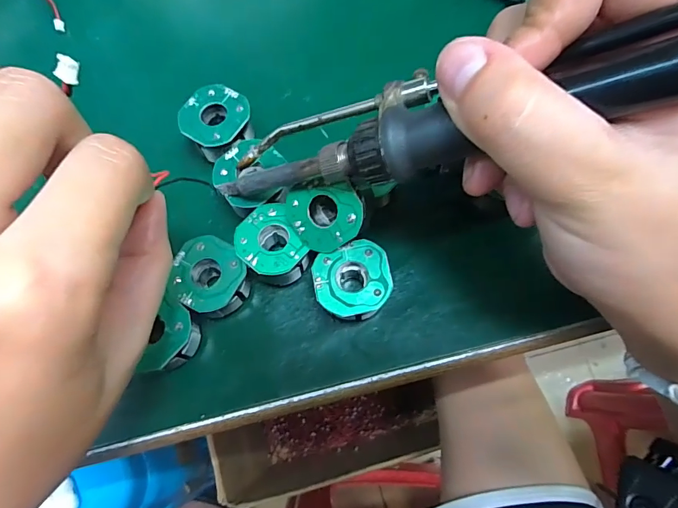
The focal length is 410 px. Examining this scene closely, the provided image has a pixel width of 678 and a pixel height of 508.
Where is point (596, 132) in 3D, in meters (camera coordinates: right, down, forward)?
(0.058, -0.027, 0.099)

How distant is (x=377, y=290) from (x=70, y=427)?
0.107 meters

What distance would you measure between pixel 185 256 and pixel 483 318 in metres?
0.129

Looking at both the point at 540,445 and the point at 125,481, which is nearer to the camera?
the point at 540,445

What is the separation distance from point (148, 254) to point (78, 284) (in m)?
0.049

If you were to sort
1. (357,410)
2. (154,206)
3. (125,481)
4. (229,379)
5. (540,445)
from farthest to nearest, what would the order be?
(357,410) > (125,481) > (540,445) > (229,379) > (154,206)

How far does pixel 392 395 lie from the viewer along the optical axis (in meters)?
0.846

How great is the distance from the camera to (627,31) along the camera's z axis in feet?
0.345

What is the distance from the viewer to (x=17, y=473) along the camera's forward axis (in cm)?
8.8

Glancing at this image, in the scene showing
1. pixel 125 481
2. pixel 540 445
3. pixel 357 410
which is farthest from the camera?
pixel 357 410

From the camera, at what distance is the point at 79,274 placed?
0.263ft

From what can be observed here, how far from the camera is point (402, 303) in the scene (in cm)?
18.0

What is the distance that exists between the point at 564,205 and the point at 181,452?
0.589 m

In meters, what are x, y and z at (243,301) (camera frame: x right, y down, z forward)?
(-0.042, 0.022, 0.178)

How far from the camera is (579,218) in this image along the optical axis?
10.7 centimetres

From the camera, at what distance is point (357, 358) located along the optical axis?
0.169 m

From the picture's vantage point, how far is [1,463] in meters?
0.083

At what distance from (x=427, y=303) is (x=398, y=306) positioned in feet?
0.042

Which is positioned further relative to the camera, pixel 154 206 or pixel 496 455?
pixel 496 455

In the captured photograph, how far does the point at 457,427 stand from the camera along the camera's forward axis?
41.6 centimetres

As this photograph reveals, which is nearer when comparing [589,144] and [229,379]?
[589,144]

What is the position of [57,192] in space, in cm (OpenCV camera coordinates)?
(-5.9, -1.2, 8.7)

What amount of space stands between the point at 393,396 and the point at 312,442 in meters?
0.193
